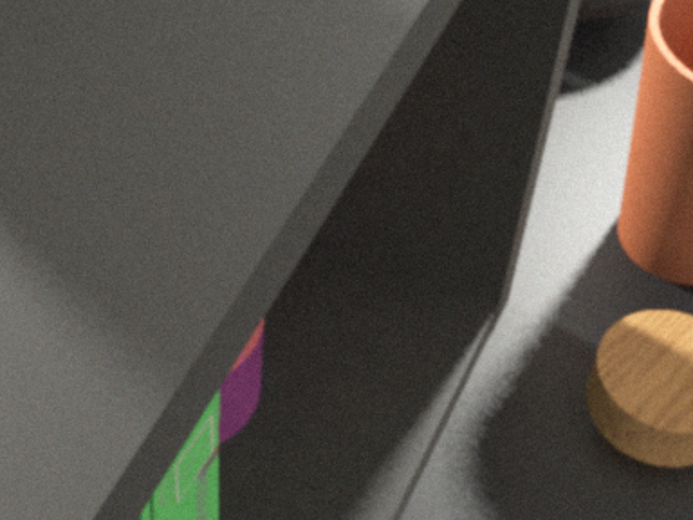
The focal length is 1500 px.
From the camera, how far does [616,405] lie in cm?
54.8

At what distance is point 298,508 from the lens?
515 mm

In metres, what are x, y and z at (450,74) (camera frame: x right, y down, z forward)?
(0.035, -0.062, 0.506)

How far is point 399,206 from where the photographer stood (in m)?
0.563

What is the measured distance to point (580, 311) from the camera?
602 mm

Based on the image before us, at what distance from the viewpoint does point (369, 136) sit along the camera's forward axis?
28.5 cm

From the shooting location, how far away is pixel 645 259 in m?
0.614

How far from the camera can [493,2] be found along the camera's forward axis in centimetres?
47.7

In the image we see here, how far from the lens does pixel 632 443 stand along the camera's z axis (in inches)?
21.80

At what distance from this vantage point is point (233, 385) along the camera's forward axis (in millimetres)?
508
